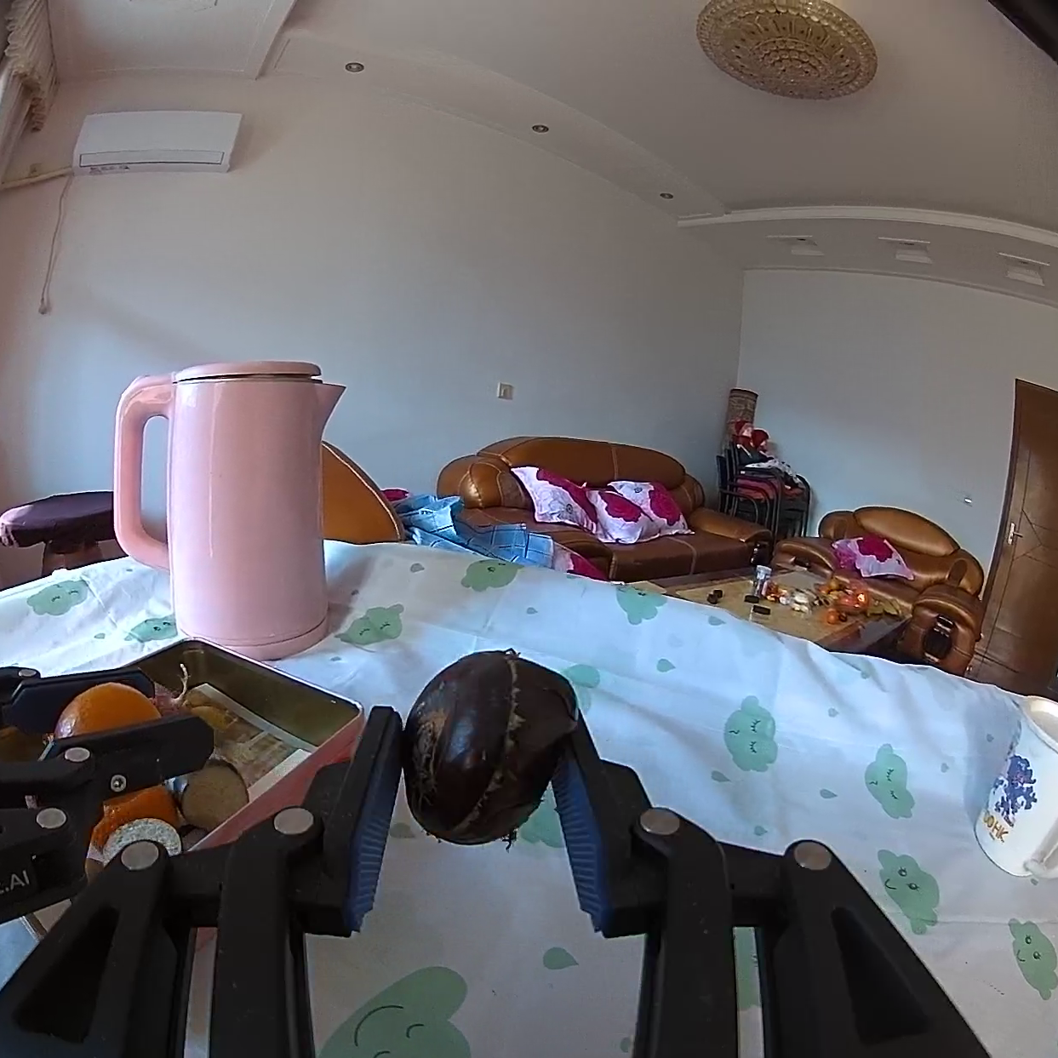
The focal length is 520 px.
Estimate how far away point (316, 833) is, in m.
0.075
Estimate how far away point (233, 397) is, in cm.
33.0
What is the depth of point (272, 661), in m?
0.393
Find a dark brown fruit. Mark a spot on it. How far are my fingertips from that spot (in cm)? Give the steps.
Where the fingertips would meet: at (475, 730), depth ~ 12.9 cm
Dark brown fruit: at (490, 723), depth ~ 9.7 cm
Forward = object depth - fingertip depth = 9.7 - 12.9 = -3.2 cm
Right of the fingertips ~ 0.3 cm
Down from the fingertips ~ -1.0 cm
Distance = sqrt(forward**2 + right**2 + down**2) = sqrt((-3.2)**2 + 0.3**2 + (-1.0)**2) = 3.4 cm
